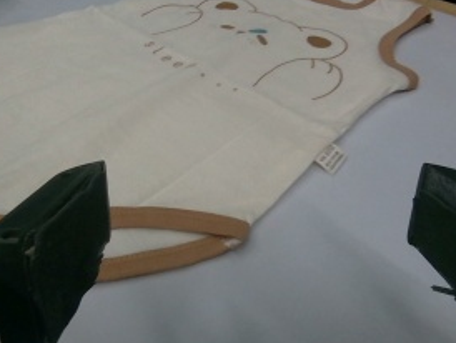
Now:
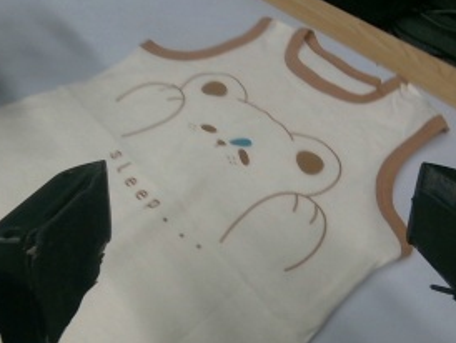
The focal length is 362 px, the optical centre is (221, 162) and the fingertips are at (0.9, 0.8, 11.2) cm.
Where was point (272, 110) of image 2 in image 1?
[280, 15]
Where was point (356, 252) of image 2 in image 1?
[371, 85]
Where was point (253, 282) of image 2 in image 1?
[287, 105]
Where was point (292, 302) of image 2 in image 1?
[324, 114]
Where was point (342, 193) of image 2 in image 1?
[351, 57]
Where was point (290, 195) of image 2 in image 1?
[307, 60]
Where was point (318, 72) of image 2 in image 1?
out of view
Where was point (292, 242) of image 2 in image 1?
[315, 83]
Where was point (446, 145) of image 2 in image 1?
[432, 30]
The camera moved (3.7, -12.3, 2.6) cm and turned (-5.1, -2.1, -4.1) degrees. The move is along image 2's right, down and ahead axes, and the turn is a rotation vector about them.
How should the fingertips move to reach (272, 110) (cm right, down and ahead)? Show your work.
Same point in image 1: (280, 15)
Lens distortion: small
Corrected for the turn = (280, 15) rotated by (5.1, 2.1, 4.1) degrees = (309, -20)
Parallax in y = -20 − 110 = -130 px
Pixels from centre = -20 − 162 = -182 px
Depth = (focal length × move down − pixels from centre × move ahead) ÷ parallax = (362 × (-12.3) − (-182) × 2.6) ÷ (-130) = (-4452.6 − (-473.2)) ÷ (-130) = -3979.4 ÷ (-130) = 30.6 cm
Right of the camera = (x − centre x) × depth ÷ focal length = (272 − 221) × 30.6 ÷ 362 = 4.3 cm
Down from the camera = (y − centre y) × depth ÷ focal length = (110 − 162) × 30.6 ÷ 362 = -4.4 cm
From the fingertips = (right, down, depth) − fingertips = (4.3, -4.4, 30.6) − (0.9, 0.8, 11.2) = (3.4, -5.2, 19.4) cm
Is that point where the fingertips would close? no
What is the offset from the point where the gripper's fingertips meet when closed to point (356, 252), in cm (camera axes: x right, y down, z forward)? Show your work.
Same point in image 1: (371, 85)
Lens distortion: small
Corrected for the turn = (371, 85) rotated by (5.1, 2.1, 4.1) degrees = (397, 61)
Parallax in y = 61 − 252 = -191 px
Pixels from centre = 61 − 162 = -101 px
Depth = (focal length × move down − pixels from centre × move ahead) ÷ parallax = (362 × (-12.3) − (-101) × 2.6) ÷ (-191) = (-4452.6 − (-262.6)) ÷ (-191) = -4190 ÷ (-191) = 21.9 cm
Right of the camera = (x − centre x) × depth ÷ focal length = (356 − 221) × 21.9 ÷ 362 = 8.2 cm
Down from the camera = (y − centre y) × depth ÷ focal length = (252 − 162) × 21.9 ÷ 362 = 5.4 cm
From the fingertips = (right, down, depth) − fingertips = (8.2, 5.4, 21.9) − (0.9, 0.8, 11.2) = (7.3, 4.6, 10.7) cm
Is that point where the fingertips would close? no
